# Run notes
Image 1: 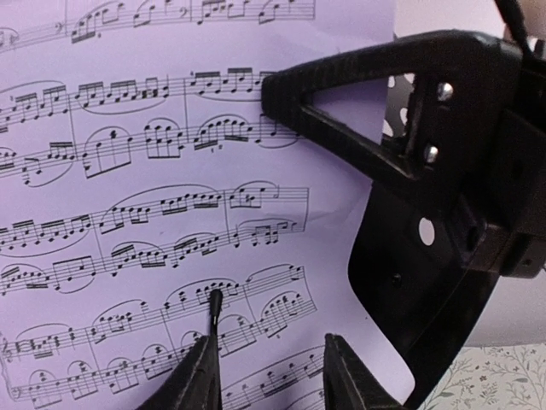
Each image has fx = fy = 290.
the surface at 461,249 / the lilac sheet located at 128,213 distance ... 11.5 centimetres
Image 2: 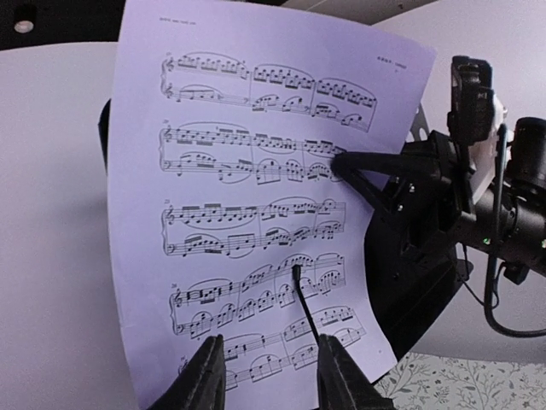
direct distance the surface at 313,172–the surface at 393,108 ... 7.6 centimetres
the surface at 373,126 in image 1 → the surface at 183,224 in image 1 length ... 8.2 centimetres
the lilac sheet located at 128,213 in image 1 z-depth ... 9.9 centimetres
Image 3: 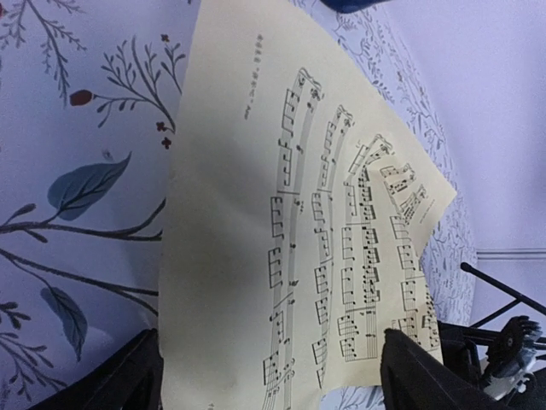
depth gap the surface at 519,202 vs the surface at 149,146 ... 44.1 centimetres
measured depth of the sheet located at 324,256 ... 16.3 centimetres
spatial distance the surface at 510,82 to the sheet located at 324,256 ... 43.8 centimetres
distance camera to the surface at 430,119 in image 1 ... 7.6 centimetres
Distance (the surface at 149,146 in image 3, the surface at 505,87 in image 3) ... 50.6 centimetres
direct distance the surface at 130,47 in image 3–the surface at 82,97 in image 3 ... 2.9 centimetres
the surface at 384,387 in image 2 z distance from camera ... 62.3 centimetres
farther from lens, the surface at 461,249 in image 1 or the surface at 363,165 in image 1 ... The surface at 363,165 in image 1
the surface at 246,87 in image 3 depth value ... 13.3 centimetres
